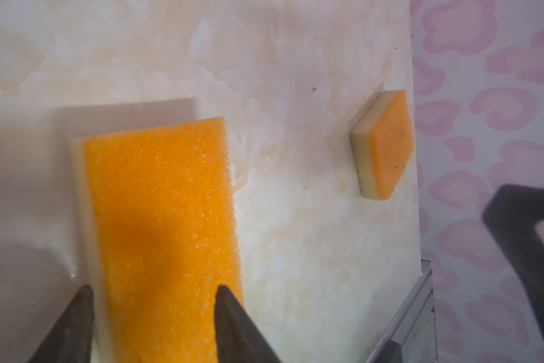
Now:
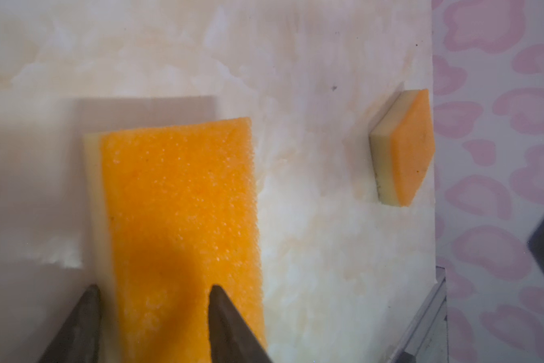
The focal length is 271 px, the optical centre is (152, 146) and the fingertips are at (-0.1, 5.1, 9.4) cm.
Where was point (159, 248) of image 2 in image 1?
[142, 237]
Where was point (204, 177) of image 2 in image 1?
[181, 173]
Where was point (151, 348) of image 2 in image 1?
[137, 327]
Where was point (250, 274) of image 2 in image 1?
[229, 259]
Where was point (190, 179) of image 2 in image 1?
[168, 175]
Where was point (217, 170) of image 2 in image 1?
[193, 166]
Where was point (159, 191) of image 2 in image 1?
[140, 187]
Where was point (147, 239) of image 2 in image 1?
[129, 230]
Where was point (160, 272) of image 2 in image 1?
[144, 258]
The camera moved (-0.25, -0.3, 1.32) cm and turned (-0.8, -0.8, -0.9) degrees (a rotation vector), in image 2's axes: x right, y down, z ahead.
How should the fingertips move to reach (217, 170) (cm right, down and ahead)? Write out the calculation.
In image 1: (193, 166)
Lens distortion: small, but non-square pixels can throw off triangulation
Estimated depth ~ 10.6 cm
Right of the camera = (x - centre x) * depth / focal length = (217 - 152) * 10.6 / 271 = 2.5 cm
Down from the camera = (y - centre y) * depth / focal length = (170 - 146) * 10.6 / 271 = 0.9 cm
Offset = (right, down, depth) - fingertips = (2.5, 0.9, 10.6) - (-0.1, 5.1, 9.4) = (2.6, -4.2, 1.2) cm
Is that point where the fingertips would close? no
